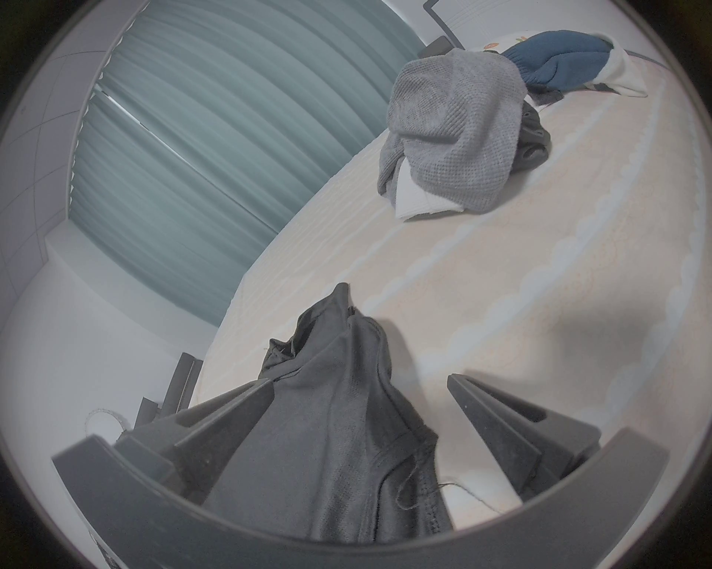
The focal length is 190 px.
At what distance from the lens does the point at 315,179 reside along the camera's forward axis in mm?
1180

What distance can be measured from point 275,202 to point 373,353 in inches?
55.59

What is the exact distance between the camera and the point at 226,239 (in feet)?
4.53

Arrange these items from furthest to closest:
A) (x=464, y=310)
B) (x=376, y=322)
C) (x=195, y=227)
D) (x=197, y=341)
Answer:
(x=197, y=341)
(x=195, y=227)
(x=376, y=322)
(x=464, y=310)

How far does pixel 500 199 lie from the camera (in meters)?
0.14

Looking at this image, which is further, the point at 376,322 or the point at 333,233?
the point at 333,233

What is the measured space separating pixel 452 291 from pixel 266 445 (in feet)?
0.78

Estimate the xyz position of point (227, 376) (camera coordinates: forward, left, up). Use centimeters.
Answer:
(37.5, 30.3, -21.9)

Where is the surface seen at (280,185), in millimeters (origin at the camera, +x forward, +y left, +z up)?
(1179, 514, 677)

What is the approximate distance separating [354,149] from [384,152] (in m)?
1.07

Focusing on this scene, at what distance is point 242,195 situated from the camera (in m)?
1.18

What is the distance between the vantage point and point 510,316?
93 mm

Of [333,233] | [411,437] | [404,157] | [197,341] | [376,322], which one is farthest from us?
[197,341]

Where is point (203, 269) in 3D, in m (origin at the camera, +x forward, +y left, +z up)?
(1.538, 1.459, 0.147)

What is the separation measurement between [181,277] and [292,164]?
1.62m

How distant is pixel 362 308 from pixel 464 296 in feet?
0.32

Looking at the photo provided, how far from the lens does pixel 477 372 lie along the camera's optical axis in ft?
0.30

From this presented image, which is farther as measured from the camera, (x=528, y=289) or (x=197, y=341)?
(x=197, y=341)

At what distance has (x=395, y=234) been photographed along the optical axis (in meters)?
0.22

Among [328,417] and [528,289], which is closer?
[528,289]

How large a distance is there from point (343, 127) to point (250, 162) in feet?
2.13

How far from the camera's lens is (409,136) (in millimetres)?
174

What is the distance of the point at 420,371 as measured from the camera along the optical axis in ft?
0.38
